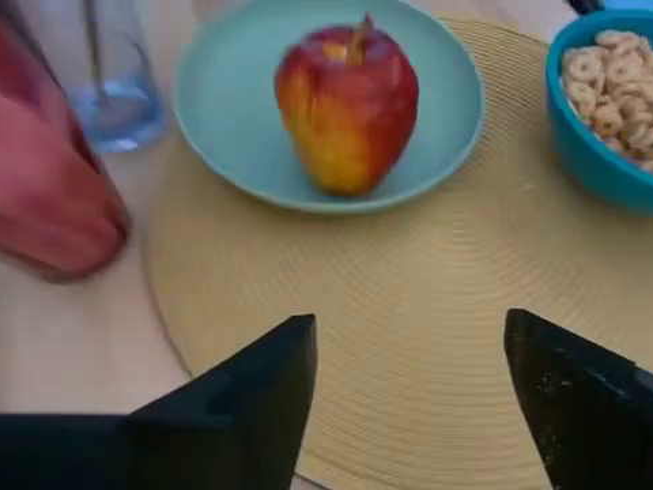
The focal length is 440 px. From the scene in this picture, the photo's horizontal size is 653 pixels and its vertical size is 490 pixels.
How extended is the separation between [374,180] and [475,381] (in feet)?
0.40

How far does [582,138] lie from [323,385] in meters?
0.19

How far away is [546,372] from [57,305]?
0.822 feet

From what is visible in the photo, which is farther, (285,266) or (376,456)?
(285,266)

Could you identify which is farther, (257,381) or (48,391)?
(48,391)

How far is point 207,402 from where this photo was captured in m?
0.06

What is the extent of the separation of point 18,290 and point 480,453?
0.26 meters

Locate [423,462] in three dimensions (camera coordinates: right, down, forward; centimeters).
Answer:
(4.7, 10.5, 20.6)

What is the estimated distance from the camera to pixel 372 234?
10.45 inches

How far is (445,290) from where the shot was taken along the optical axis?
249 millimetres

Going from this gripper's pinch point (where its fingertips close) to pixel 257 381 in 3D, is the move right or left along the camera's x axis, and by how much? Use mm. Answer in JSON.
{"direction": "left", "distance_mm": 31}

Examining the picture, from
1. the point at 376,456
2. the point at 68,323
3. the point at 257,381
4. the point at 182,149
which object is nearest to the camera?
the point at 257,381

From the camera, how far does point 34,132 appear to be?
173 millimetres

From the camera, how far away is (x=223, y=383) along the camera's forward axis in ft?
0.23

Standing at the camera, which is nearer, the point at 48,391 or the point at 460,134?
the point at 48,391

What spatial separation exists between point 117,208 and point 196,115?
7.6 cm

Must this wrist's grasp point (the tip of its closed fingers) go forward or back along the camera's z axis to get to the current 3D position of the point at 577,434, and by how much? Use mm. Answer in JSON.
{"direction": "back", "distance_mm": 37}

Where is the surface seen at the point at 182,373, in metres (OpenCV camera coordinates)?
(-0.072, 0.066, 0.231)

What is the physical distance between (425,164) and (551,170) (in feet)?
0.30

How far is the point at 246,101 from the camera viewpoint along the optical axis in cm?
30.2

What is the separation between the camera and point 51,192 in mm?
194

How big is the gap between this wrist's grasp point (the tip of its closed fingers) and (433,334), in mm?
137

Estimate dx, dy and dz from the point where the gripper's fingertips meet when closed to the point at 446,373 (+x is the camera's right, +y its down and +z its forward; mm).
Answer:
(43, 48, 118)

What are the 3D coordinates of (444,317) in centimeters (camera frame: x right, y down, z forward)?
(6.6, 4.1, 24.1)

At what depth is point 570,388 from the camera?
73 mm

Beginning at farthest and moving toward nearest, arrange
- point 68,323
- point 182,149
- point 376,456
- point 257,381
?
1. point 182,149
2. point 68,323
3. point 376,456
4. point 257,381

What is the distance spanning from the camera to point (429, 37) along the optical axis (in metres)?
0.31
